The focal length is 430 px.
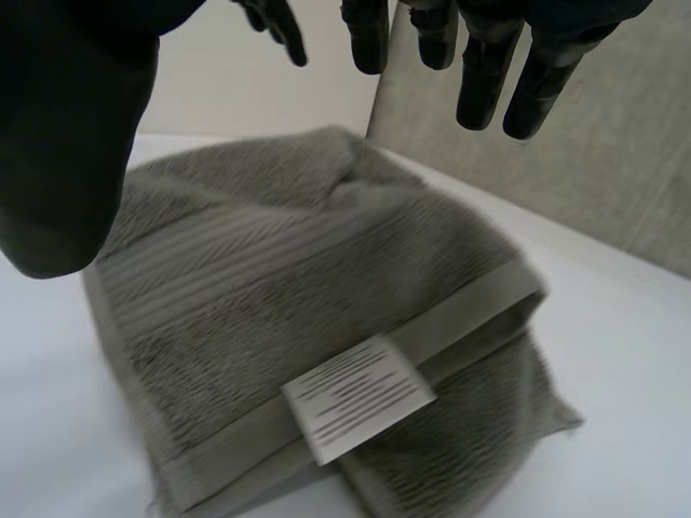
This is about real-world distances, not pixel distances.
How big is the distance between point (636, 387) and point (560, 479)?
127mm

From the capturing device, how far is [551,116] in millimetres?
678

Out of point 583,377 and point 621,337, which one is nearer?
point 583,377

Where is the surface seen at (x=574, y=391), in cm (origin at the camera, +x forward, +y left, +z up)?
(29.0, -16.0, -9.3)

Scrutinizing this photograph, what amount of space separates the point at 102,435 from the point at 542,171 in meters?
0.70

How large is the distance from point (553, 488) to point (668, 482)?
7.1 cm

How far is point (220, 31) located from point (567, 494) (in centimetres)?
72.8

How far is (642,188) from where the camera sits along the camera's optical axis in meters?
0.60

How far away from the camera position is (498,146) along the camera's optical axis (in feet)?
2.47

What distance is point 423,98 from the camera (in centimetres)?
85.5

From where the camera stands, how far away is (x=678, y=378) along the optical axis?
13.02 inches

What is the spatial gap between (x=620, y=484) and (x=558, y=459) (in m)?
0.03

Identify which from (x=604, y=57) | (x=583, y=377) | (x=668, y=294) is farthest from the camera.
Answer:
(x=604, y=57)

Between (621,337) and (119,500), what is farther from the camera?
(621,337)

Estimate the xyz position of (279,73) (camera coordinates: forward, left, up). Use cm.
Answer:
(76.3, 11.3, 32.7)

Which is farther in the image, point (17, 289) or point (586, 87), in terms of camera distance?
point (586, 87)

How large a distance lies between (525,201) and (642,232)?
180mm

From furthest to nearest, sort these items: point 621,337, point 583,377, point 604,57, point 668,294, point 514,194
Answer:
point 514,194 → point 604,57 → point 668,294 → point 621,337 → point 583,377

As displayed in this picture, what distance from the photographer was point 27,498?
7.79 inches

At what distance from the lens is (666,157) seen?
22.71 inches

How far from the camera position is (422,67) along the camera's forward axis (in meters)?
0.85

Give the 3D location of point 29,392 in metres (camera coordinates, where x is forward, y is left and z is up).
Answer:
(0.241, 0.179, -0.079)

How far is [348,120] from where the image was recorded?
2.986ft
